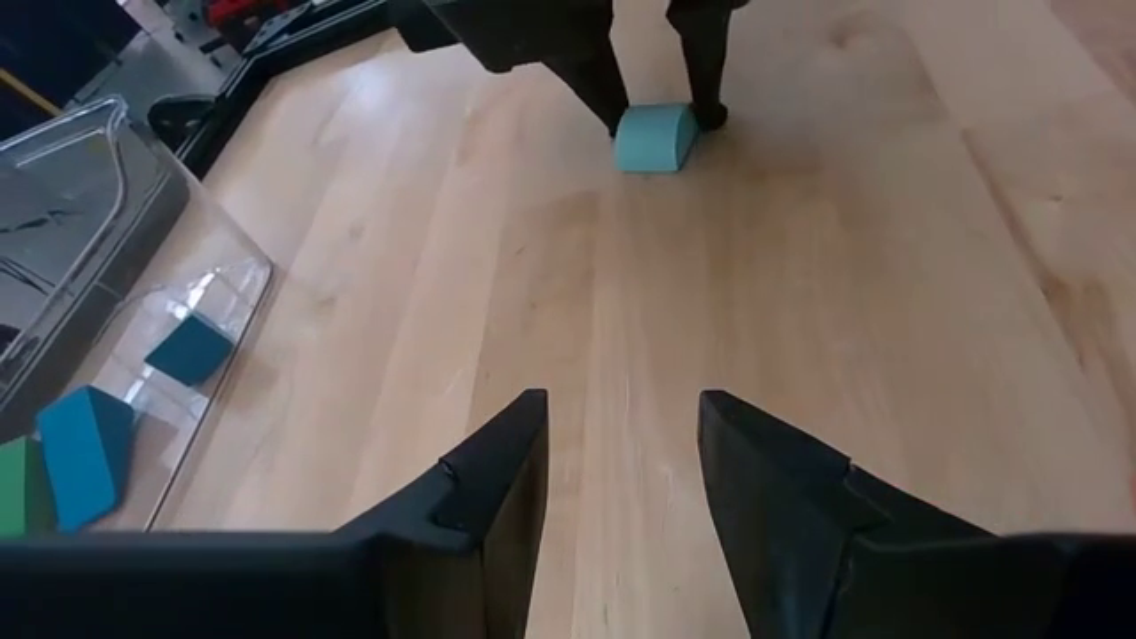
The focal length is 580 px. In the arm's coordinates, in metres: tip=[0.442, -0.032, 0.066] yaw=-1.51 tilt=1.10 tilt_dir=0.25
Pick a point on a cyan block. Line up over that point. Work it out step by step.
Cyan block: pixel (84, 423)
Spot straight below the gripper: (699, 549)
Offset right in the picture ~ -0.281 m
Offset up in the picture ~ 0.087 m
Picture right, in the arm's axes = (cos(yaw), sin(yaw)) = (cos(-1.51), sin(-1.51)) = (0.061, -0.998)
Picture up, in the arm's axes = (-sin(yaw), cos(yaw)) = (0.998, 0.061)
Move = offset right * picture right + offset up * picture up = -0.281 * (0.061, -0.998) + 0.087 * (0.998, 0.061) = (0.070, 0.286) m
Goal = tip + move = (0.442, -0.032) + (0.070, 0.286) = (0.512, 0.254) m
Length of the move = sqrt(0.070**2 + 0.286**2) = 0.294 m
Lined up to begin with (within 0.02 m)? 0.294 >= 0.02, so no
